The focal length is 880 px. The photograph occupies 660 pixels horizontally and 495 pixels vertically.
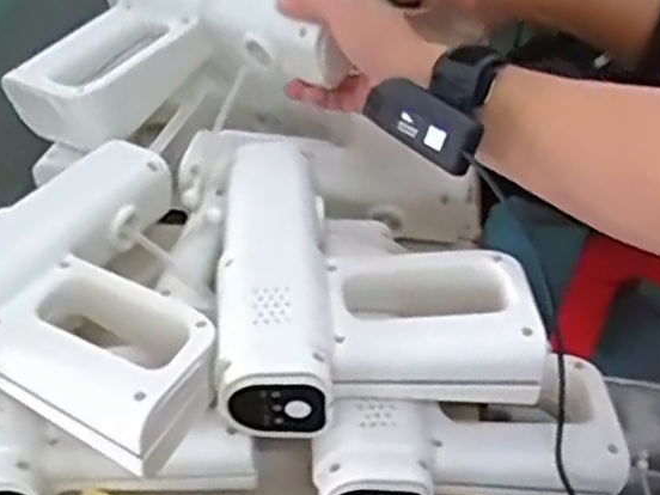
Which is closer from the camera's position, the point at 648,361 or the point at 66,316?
the point at 66,316

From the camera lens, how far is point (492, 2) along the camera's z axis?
77.6 cm

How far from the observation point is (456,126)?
506 millimetres

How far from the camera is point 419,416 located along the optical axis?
50.0cm

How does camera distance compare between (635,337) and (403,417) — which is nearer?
(403,417)

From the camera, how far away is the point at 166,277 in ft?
1.933

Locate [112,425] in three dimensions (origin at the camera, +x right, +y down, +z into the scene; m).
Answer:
(-0.112, 0.092, 0.460)

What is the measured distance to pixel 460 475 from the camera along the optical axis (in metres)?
0.501

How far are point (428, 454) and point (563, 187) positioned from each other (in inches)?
6.82

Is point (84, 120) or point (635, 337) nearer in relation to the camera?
point (84, 120)

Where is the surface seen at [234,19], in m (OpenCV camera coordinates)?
(-0.067, -0.163, 0.647)

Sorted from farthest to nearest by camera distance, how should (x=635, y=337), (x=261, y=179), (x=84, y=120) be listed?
1. (x=635, y=337)
2. (x=84, y=120)
3. (x=261, y=179)

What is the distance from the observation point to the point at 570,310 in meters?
1.153

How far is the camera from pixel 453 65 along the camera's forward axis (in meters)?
0.536

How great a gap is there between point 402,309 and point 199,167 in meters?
0.208

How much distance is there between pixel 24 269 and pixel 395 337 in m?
0.220

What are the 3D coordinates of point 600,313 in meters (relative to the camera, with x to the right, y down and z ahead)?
(0.356, 0.087, 1.135)

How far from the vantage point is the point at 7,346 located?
1.586 feet

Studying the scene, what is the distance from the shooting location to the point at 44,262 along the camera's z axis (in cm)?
53.6

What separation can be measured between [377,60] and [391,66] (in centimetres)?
1.2

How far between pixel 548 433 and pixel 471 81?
21.4 centimetres

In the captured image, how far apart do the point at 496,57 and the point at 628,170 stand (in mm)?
107

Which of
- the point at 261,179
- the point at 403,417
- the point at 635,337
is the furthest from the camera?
the point at 635,337
